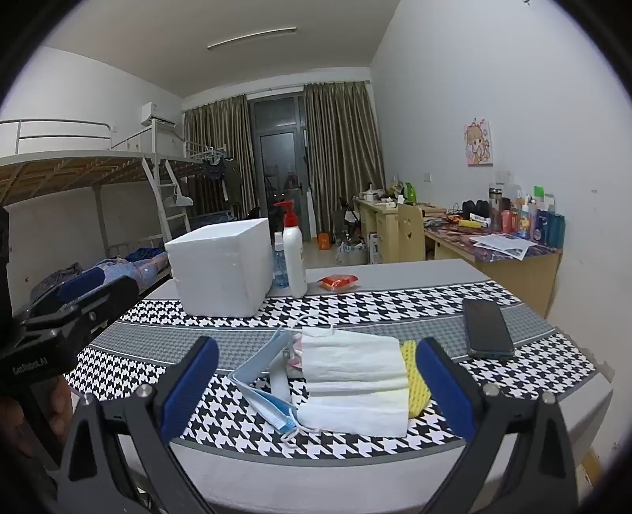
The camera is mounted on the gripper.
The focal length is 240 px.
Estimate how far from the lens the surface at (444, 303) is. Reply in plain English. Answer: The estimated depth of the surface at (444, 303) from the camera is 418 millimetres.
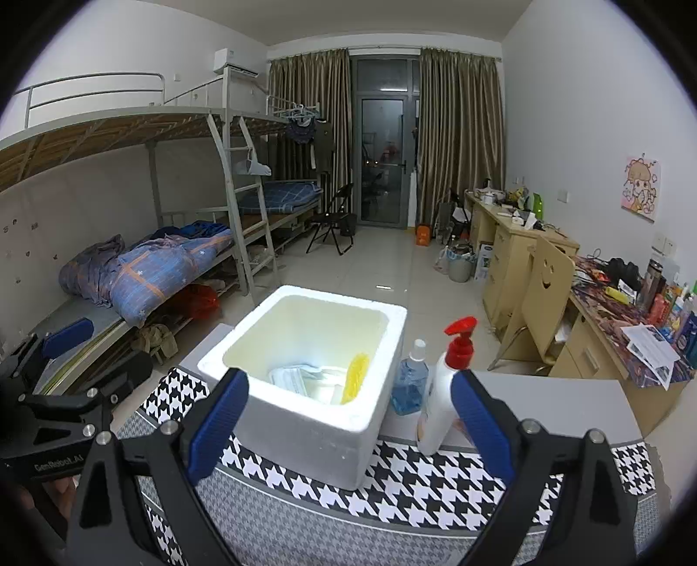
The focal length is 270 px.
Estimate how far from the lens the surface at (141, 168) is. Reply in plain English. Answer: The estimated depth of the surface at (141, 168) from the camera is 1625 millimetres.
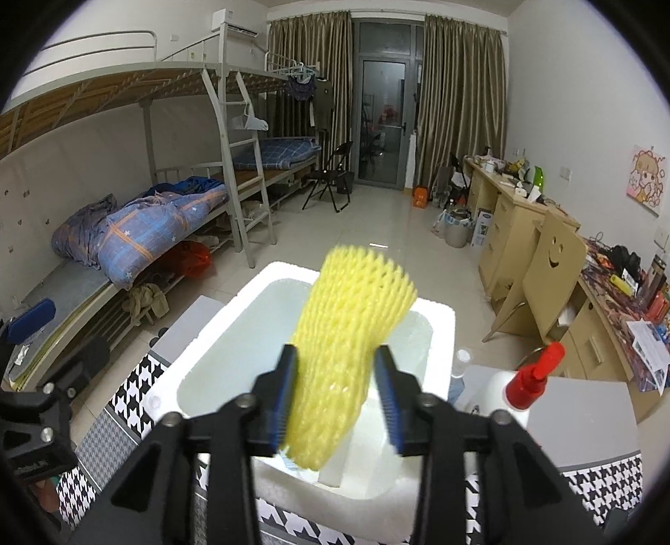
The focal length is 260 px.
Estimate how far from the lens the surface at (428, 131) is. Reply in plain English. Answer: The estimated depth of the surface at (428, 131) from the camera is 2707 millimetres.
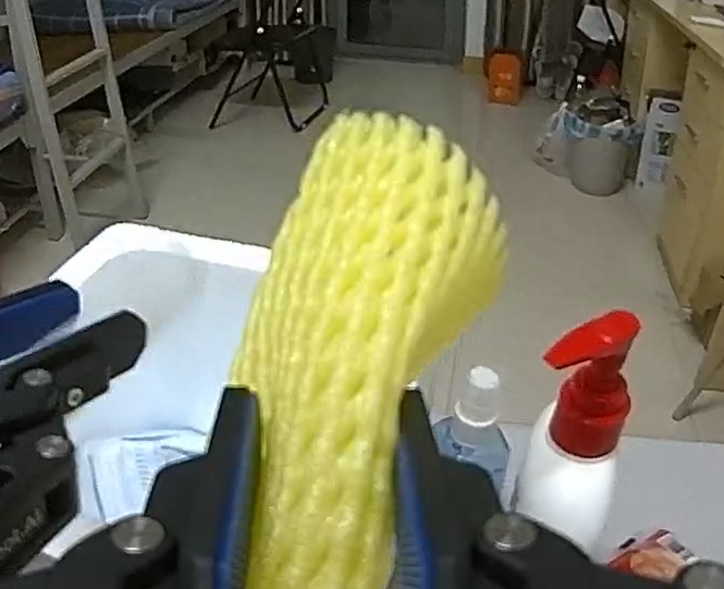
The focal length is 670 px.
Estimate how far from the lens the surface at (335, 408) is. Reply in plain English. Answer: The estimated depth of the surface at (335, 408) from the camera is 109 millimetres.
